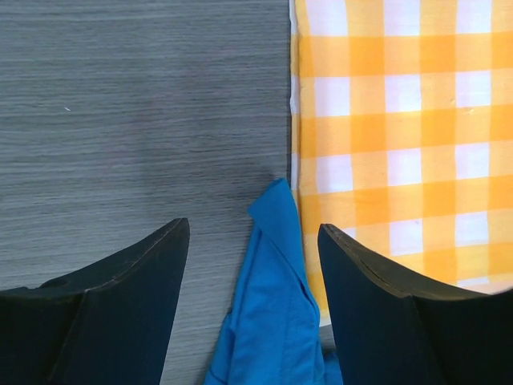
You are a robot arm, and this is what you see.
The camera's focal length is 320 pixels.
(1) After a horizontal flip of this frame, like a selfie preview, where would the orange-and-white checked cloth @ (401, 100) appear: left or right?
Solution: left
(2) Ignoring the half of the frame that the part of the orange-and-white checked cloth @ (401, 100) is missing from, which half remains to look at, right or left?
Solution: right
